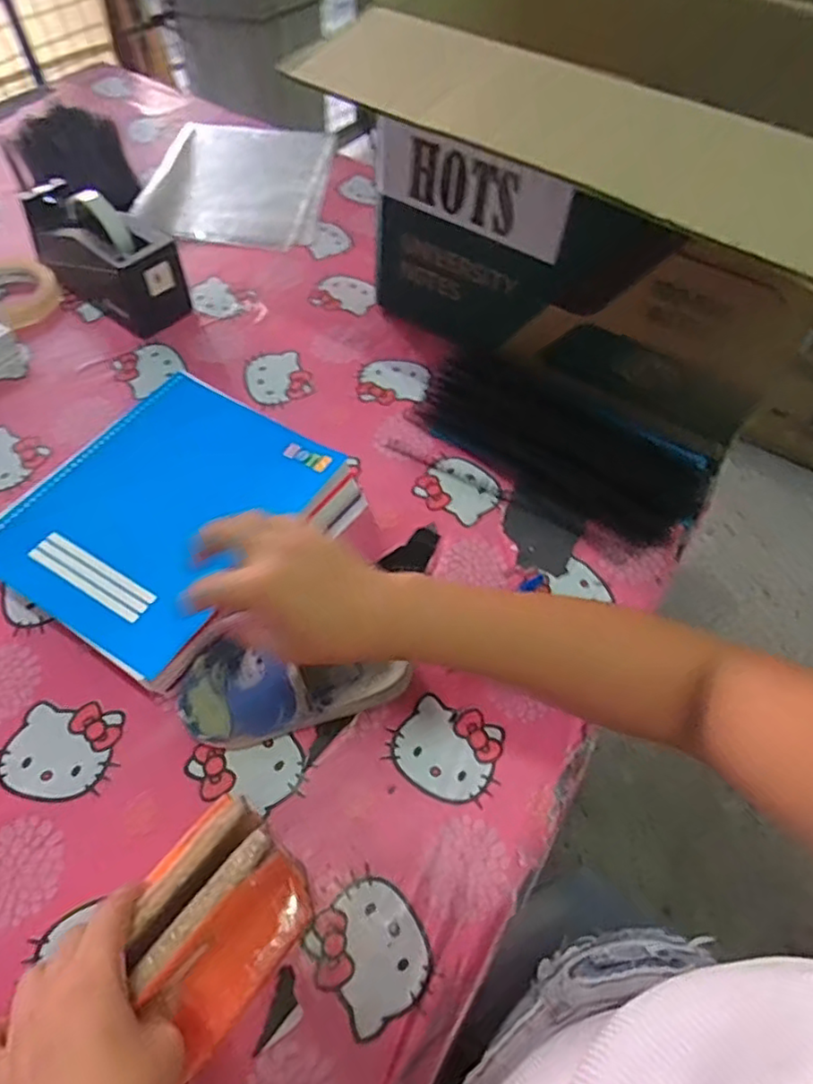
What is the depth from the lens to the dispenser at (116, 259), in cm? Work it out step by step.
Edge pixels: (20, 199), (191, 310)
Physical size parallel to the image plane ≈ 23.4 cm
Size in pixels = √((191 - 20)² + (310 - 199)²) = 204 px
Focal length ≈ 630 px
Distance from the camera = focal length × physical size / size in pixels = 630 × 23.4 / 204 = 72.3 cm
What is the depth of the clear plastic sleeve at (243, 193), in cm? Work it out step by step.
Edge pixels: (134, 201), (320, 218)
Physical size parallel to the image plane ≈ 27.4 cm
Size in pixels = √((320 - 134)² + (218 - 201)²) = 187 px
Distance from the camera = focal length × physical size / size in pixels = 630 × 27.4 / 187 = 92.3 cm
